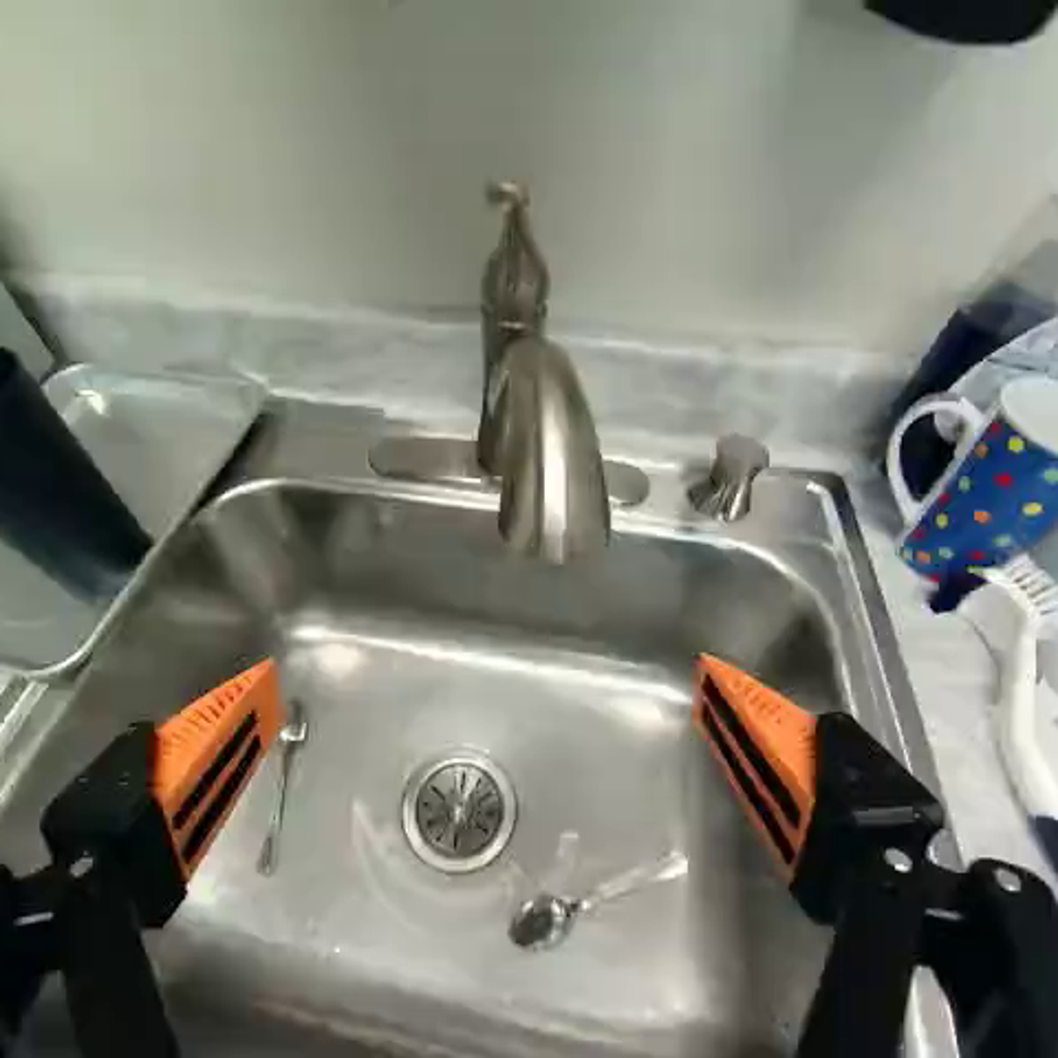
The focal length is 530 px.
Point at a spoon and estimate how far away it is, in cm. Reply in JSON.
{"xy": [543, 920], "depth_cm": 46.7}
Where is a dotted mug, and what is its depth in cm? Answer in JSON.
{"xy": [1032, 461], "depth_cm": 32.3}
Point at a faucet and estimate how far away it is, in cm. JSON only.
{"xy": [538, 446], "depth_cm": 22.9}
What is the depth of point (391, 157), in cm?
40.3
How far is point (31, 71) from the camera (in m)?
0.39
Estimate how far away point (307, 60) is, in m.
0.36
